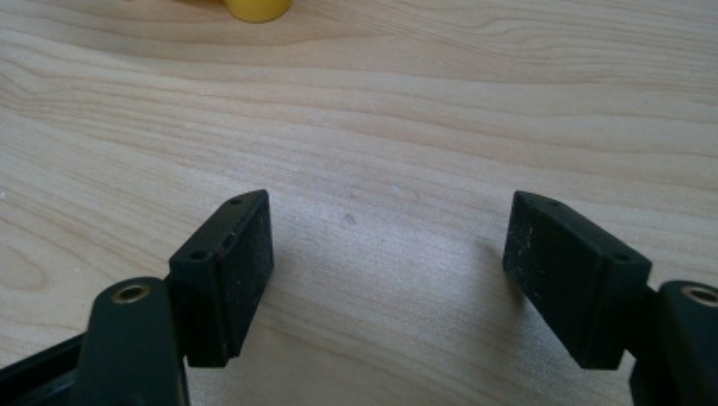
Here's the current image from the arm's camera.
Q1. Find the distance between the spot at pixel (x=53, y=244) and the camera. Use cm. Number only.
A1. 10.8

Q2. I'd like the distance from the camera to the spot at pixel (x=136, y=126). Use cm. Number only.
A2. 12.9

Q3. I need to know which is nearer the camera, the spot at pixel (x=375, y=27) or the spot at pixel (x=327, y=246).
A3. spot at pixel (x=327, y=246)

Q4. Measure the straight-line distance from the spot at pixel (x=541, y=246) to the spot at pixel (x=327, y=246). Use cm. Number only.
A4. 5.6

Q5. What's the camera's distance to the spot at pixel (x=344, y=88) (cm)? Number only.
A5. 13.8

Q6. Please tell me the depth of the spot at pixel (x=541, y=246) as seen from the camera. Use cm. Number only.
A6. 7.9

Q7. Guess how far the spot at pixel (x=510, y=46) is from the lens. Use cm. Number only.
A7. 15.0

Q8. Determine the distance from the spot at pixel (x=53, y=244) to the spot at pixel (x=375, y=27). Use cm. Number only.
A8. 13.9

